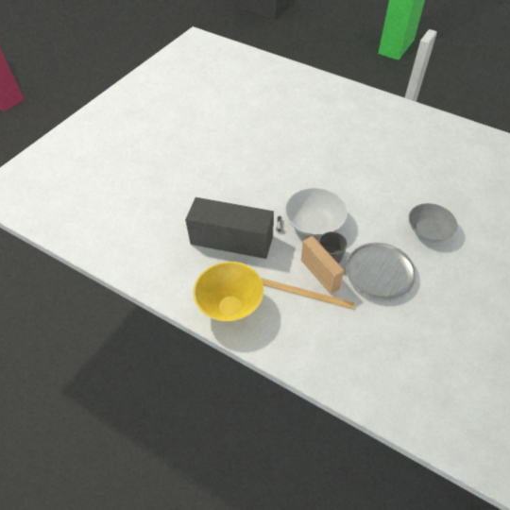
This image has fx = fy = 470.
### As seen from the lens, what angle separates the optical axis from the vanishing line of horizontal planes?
approx. 53°

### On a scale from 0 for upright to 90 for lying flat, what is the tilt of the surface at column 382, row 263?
approx. 90°

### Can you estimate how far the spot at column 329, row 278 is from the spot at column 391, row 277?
approx. 17 cm

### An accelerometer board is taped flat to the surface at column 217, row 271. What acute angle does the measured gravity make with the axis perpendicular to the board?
approx. 58°

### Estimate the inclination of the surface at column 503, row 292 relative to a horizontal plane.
approx. 0°

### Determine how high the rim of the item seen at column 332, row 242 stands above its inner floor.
approx. 5 cm

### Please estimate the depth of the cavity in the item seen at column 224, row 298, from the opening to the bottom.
approx. 7 cm

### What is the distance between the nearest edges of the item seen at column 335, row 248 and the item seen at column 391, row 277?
approx. 1 cm

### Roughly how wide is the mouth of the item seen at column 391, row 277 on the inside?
approx. 17 cm

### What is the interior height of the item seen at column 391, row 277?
approx. 1 cm

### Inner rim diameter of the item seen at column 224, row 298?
approx. 15 cm

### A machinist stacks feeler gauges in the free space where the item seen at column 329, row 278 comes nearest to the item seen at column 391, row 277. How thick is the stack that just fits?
approx. 3 cm

